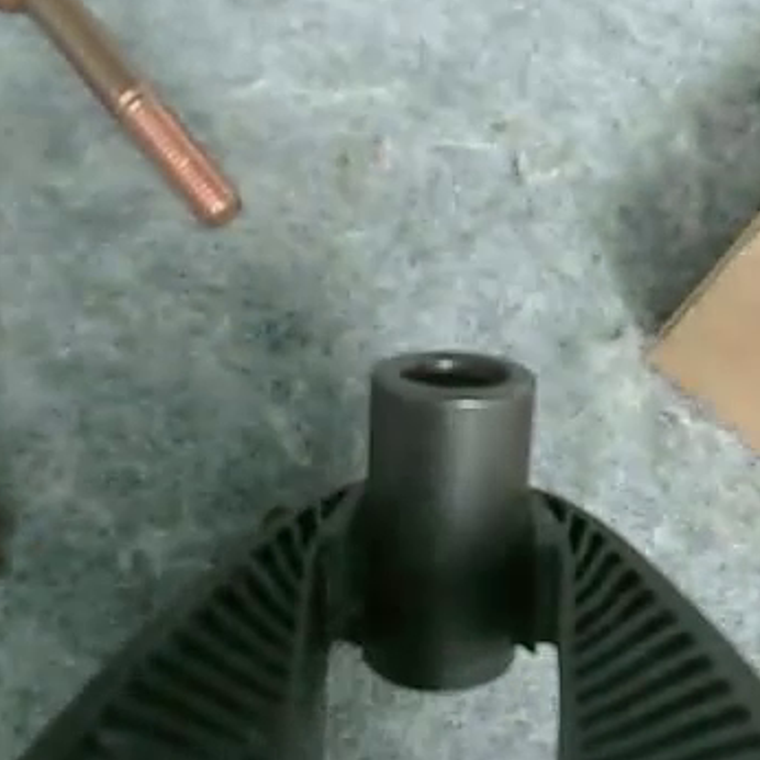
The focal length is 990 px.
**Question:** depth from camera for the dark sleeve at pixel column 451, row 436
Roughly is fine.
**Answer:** 11 cm

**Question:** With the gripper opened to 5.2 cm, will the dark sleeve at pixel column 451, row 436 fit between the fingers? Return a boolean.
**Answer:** true

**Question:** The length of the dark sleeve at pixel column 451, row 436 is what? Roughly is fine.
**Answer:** 4 cm

